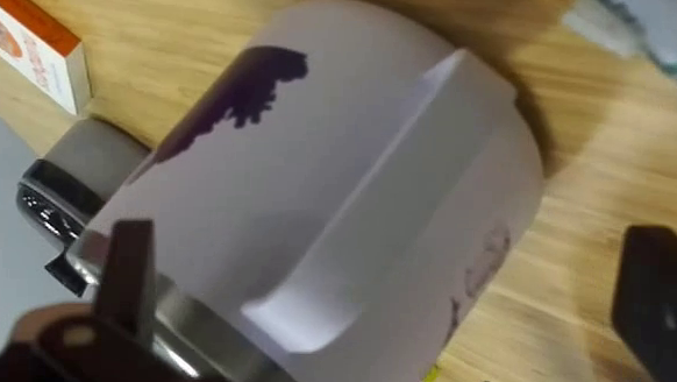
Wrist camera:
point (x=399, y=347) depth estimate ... 0.20 meters
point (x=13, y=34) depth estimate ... 0.43 meters
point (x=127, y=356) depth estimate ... 0.11 meters
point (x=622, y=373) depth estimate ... 0.33 meters
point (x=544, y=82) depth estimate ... 0.21 meters
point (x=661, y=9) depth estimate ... 0.13 meters
